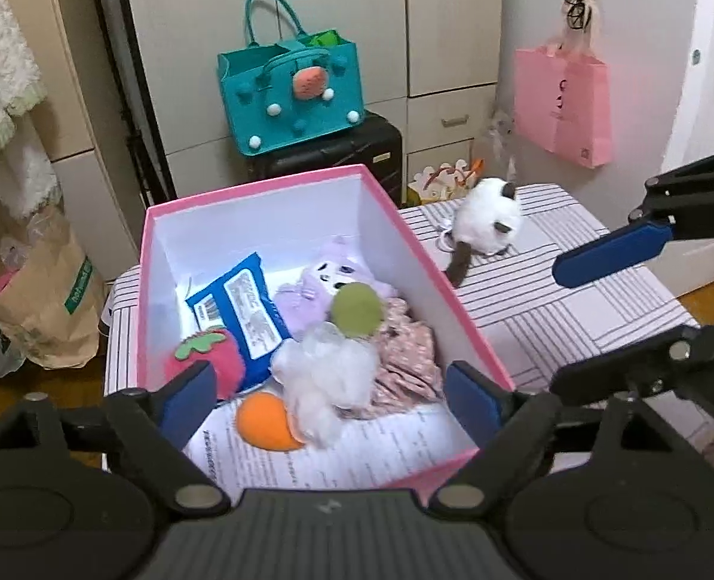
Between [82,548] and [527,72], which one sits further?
[527,72]

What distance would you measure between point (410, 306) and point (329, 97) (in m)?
0.683

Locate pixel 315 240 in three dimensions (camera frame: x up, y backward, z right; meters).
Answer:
(0.050, -0.442, -0.041)

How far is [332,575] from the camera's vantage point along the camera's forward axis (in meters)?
0.044

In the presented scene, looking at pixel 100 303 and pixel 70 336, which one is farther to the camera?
pixel 100 303

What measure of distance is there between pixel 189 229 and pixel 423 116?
3.464 feet

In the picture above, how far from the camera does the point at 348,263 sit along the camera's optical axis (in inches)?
16.72

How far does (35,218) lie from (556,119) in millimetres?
1370

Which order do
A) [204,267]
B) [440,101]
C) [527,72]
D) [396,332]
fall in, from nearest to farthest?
[396,332] < [204,267] < [527,72] < [440,101]

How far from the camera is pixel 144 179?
1252 mm

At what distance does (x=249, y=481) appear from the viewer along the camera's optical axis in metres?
0.298

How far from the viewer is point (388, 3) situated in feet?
3.219

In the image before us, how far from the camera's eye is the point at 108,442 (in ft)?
0.254

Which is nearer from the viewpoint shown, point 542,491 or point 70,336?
point 542,491

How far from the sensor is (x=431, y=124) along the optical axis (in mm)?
1300

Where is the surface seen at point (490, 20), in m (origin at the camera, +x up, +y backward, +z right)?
(0.806, -1.128, 0.419)

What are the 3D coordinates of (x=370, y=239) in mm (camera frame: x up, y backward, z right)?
(48, -423, 13)

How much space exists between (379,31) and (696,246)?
115.9 cm

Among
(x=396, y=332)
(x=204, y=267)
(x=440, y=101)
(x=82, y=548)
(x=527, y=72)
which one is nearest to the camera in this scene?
(x=82, y=548)

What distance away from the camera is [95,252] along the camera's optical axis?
1.188 metres

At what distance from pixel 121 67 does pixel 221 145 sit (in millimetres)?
386

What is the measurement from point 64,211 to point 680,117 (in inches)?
63.25

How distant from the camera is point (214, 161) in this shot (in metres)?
1.072
